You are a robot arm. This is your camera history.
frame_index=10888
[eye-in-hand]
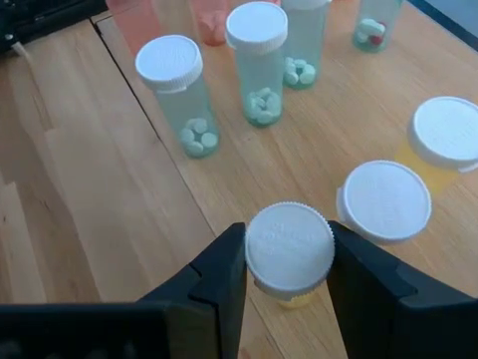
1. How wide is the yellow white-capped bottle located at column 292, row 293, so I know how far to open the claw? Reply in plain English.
My estimate is 2.6 cm.
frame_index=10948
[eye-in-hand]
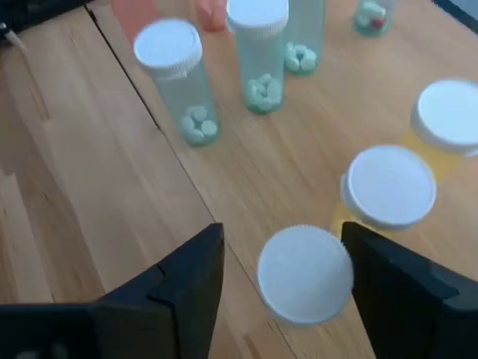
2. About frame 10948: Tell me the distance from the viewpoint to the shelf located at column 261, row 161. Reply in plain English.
It's roughly 17.0 cm from the lens.
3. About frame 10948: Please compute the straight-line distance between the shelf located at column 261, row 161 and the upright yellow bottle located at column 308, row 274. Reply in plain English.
Around 9.4 cm.
